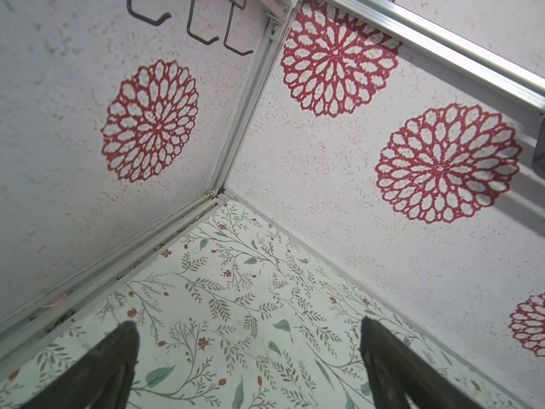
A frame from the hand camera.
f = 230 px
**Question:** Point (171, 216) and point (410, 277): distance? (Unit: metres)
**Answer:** About 0.549 m.

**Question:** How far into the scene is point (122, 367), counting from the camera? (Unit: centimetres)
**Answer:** The camera is 7.8 cm from point (122, 367).

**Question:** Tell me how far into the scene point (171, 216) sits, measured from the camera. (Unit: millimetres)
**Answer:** Close to 477 mm.

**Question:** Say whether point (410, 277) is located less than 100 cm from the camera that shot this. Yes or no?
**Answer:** Yes

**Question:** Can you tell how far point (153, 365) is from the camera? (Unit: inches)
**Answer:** Somewhere near 9.8 in.

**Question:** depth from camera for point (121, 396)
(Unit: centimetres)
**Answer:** That's 7.7 cm.

